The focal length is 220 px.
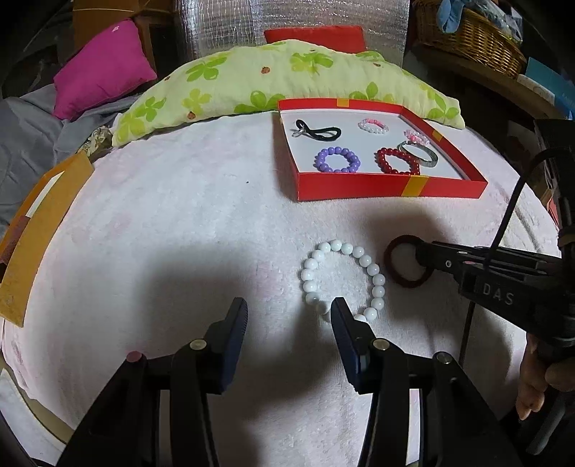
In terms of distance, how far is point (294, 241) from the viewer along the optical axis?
0.182m

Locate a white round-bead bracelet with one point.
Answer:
(343, 278)

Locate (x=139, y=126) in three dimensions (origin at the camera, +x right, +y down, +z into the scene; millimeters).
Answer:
(-318, -258, 343)

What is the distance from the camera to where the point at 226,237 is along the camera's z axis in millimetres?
186

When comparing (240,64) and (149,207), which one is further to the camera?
(240,64)

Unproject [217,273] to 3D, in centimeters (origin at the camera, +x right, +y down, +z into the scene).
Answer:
(-5.4, 2.1, 16.5)

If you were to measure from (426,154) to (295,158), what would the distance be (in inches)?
8.16

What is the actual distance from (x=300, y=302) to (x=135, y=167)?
33.6 cm

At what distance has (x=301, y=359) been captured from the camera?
0.422 ft

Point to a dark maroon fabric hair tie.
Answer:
(399, 259)

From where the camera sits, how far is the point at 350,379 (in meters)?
0.074

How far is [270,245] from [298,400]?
11.9 cm

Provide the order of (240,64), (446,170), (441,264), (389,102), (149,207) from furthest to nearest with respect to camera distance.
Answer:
(389,102), (240,64), (446,170), (149,207), (441,264)

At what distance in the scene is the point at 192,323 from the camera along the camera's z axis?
0.465 ft

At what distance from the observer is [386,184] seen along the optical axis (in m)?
0.196

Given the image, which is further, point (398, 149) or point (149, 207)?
point (398, 149)

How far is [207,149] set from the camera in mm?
287

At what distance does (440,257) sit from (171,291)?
20.5 centimetres

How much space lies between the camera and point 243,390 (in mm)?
117
